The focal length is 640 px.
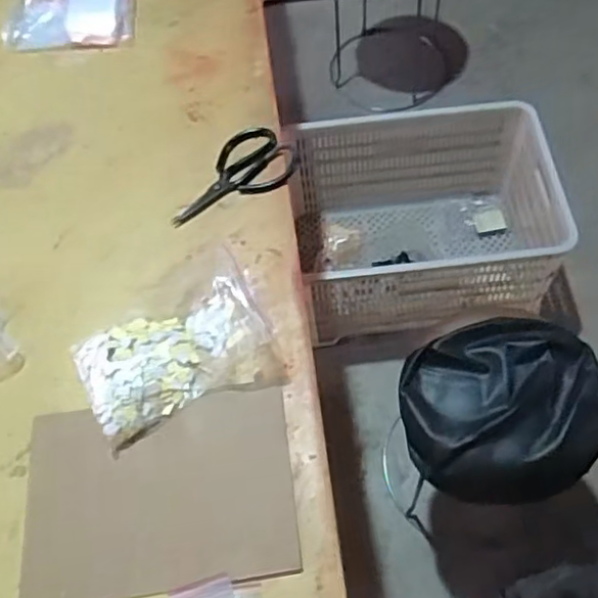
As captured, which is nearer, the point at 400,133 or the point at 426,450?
the point at 426,450

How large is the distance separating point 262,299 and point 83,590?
35.9cm

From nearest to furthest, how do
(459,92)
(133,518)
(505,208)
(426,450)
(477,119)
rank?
1. (133,518)
2. (426,450)
3. (477,119)
4. (505,208)
5. (459,92)

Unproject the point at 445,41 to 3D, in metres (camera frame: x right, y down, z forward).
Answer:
(0.476, -0.836, 2.070)

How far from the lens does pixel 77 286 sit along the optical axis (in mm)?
813

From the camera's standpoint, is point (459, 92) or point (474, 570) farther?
point (459, 92)

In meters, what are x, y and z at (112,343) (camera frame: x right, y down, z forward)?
(-0.209, 0.051, 0.729)

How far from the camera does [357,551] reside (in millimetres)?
1323

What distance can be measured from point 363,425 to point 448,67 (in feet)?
4.031

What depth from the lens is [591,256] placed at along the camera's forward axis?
5.442 feet

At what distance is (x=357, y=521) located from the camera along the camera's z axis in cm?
136.1

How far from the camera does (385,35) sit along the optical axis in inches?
83.79

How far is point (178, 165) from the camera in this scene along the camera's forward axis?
0.892m

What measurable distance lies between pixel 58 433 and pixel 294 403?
267 millimetres

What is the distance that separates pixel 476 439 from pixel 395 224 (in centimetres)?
86.8

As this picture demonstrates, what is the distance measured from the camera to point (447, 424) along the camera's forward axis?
0.936m

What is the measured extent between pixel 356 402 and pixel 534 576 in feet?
1.860

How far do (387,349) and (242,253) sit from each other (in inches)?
31.84

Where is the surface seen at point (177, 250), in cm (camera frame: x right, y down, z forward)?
(-15.5, -6.1, 83.1)

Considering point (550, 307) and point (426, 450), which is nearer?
point (426, 450)

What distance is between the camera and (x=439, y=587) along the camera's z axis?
4.153 feet

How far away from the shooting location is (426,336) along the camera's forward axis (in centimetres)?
151.8

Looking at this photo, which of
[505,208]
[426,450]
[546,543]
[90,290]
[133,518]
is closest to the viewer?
[133,518]
